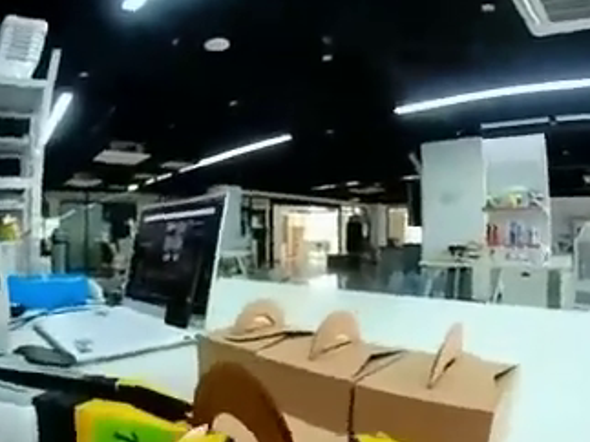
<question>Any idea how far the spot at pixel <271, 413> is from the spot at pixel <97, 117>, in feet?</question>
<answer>17.0ft</answer>
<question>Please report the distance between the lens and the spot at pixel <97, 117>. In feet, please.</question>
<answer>14.5ft</answer>
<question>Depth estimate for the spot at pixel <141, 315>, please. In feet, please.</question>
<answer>2.5ft</answer>
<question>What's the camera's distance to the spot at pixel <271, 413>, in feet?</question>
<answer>0.4ft</answer>
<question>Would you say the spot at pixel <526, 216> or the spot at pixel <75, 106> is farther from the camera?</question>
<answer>The spot at pixel <75, 106></answer>
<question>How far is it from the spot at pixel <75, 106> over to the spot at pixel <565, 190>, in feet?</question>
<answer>22.6ft</answer>
